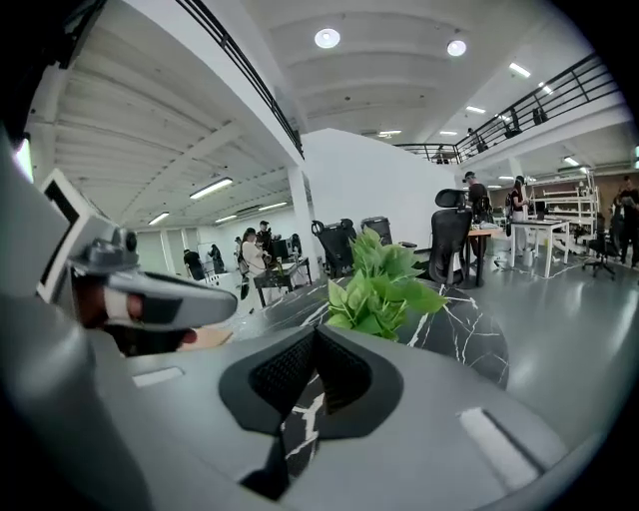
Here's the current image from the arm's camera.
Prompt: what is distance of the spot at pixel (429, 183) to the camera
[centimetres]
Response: 310.8 cm

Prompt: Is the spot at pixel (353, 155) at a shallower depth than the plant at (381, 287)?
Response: No

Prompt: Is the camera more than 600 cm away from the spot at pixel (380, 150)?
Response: No

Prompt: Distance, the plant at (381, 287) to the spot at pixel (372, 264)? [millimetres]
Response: 57 mm

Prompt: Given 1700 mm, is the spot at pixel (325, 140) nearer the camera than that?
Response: No

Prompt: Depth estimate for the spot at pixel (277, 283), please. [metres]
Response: 1.818 m

